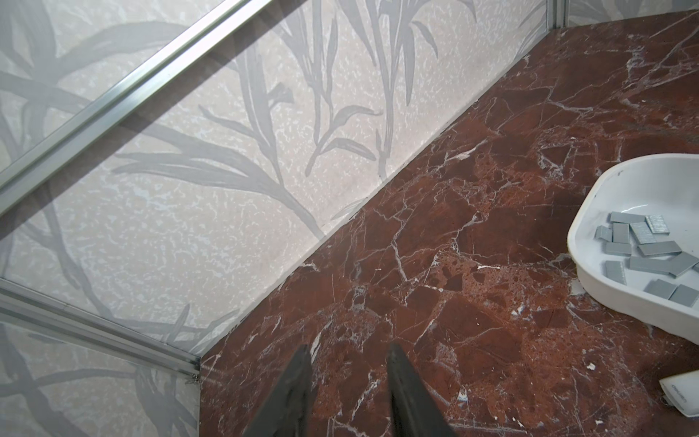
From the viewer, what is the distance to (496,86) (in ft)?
1.937

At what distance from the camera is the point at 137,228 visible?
1.369ft

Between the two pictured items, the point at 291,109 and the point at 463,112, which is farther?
the point at 463,112

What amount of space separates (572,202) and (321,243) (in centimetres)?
43.7

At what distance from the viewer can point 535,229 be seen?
0.340m

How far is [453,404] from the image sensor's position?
0.886ft

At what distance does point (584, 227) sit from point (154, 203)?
60.9 cm

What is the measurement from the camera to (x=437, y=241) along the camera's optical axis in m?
0.408

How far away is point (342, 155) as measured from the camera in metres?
0.540

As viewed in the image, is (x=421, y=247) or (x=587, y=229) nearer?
(x=587, y=229)

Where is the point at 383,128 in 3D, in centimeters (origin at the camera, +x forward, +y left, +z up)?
(56.2, -8.0, 19.1)

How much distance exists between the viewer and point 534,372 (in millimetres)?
253

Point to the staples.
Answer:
(643,250)

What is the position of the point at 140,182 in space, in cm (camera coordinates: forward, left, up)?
(39.7, 33.7, 5.2)

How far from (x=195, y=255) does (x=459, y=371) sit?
0.480 metres

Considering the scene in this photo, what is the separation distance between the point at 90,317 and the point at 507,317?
2.142 feet

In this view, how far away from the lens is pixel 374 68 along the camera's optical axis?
50.1cm

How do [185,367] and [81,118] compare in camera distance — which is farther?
[185,367]
